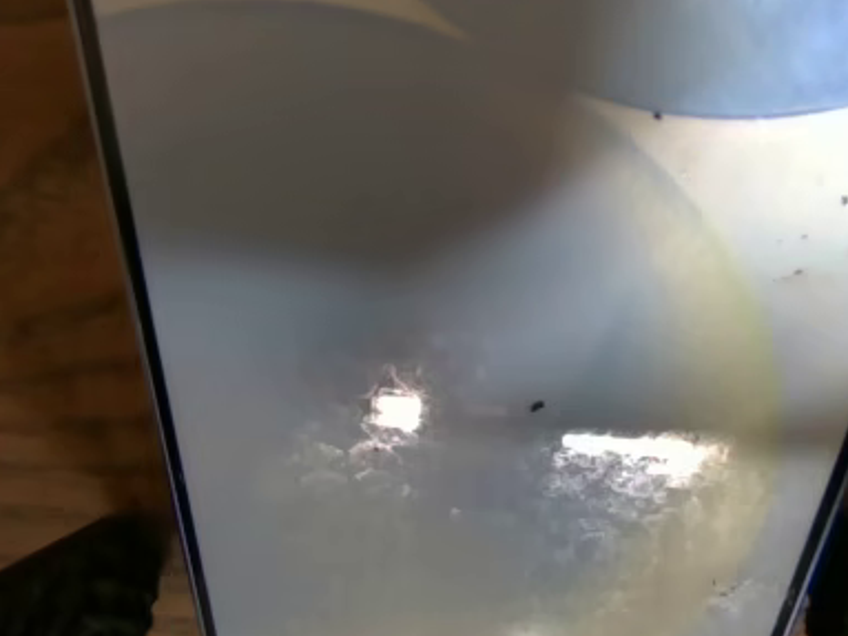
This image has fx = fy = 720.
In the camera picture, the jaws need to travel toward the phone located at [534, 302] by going up.
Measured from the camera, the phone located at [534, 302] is 3 inches away.
